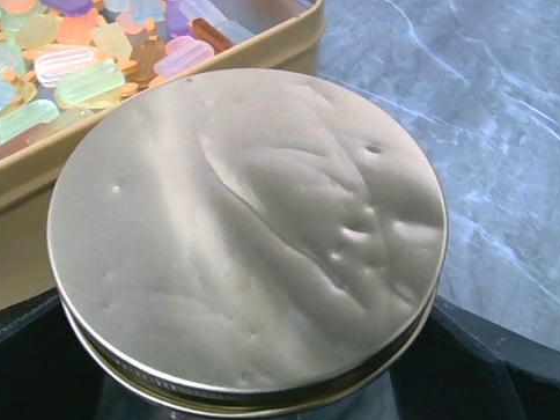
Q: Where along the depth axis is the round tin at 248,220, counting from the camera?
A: 0.088 m
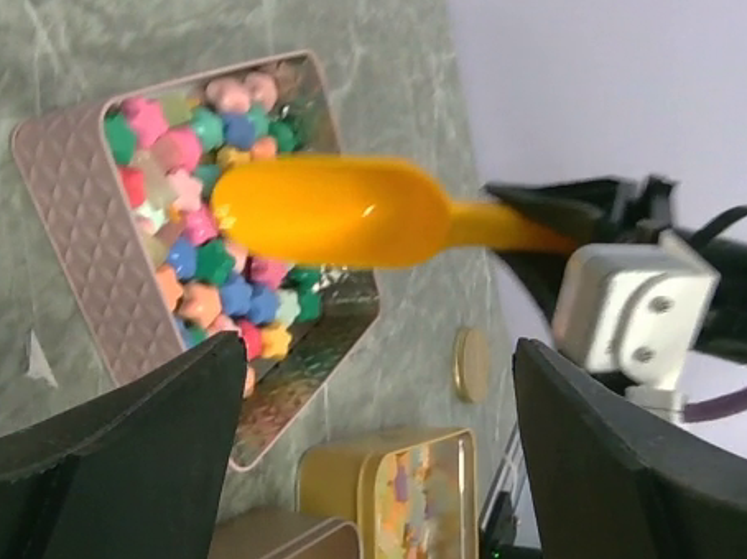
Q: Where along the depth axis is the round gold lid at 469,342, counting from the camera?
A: 0.695 m
